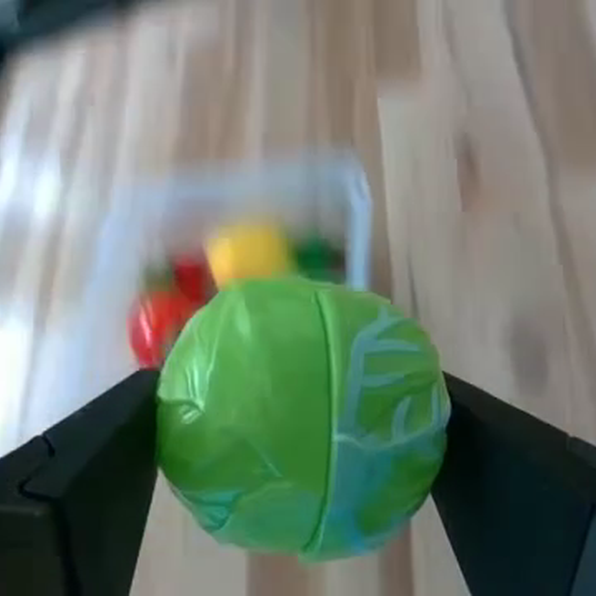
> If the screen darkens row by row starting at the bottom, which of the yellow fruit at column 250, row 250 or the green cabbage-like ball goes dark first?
The green cabbage-like ball
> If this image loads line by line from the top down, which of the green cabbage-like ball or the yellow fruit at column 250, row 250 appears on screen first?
The yellow fruit
